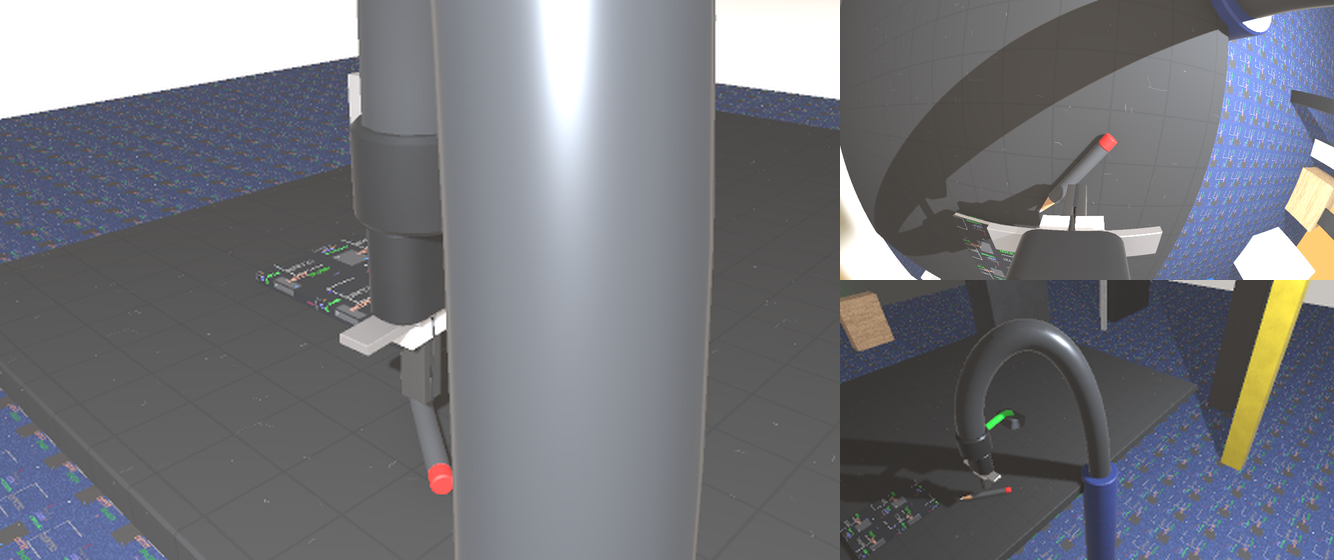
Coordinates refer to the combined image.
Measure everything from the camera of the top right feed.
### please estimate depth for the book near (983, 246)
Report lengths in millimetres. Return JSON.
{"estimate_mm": 221}

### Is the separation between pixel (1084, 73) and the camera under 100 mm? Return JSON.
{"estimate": false}

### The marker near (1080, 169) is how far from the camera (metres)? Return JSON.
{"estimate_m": 0.167}

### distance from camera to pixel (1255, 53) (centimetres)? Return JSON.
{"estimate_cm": 71.6}

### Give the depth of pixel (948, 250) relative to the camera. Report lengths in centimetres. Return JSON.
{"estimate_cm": 25.7}

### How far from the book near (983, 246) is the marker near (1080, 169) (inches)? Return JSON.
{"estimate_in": 8.4}

